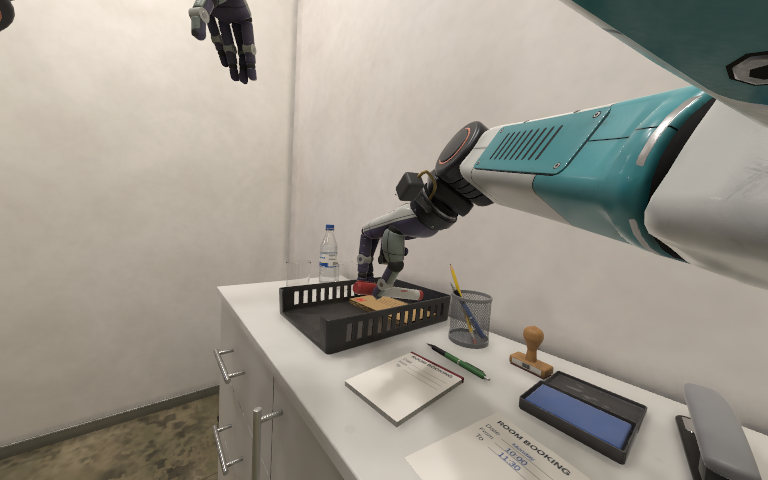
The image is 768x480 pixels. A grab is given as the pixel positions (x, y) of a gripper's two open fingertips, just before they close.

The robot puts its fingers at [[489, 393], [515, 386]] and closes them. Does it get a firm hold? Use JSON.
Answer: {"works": false, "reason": "misses"}

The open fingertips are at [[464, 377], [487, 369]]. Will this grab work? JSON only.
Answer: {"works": true}

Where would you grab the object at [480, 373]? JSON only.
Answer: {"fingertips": [[453, 372], [480, 365]]}

